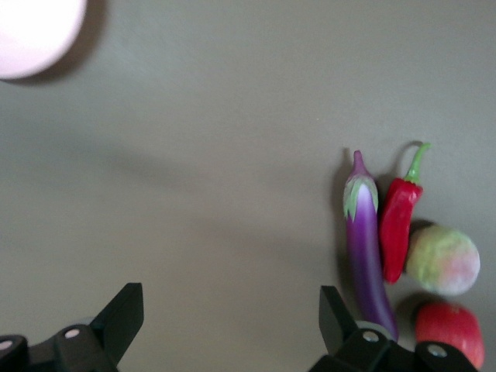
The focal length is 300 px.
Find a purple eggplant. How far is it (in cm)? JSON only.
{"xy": [360, 201], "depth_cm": 33.2}
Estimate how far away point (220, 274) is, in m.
0.390
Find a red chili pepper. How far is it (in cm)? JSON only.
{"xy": [405, 191], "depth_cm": 33.5}
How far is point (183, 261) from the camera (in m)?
0.386
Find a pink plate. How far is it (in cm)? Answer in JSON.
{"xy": [39, 29], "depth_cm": 31.2}
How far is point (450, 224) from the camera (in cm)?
37.8
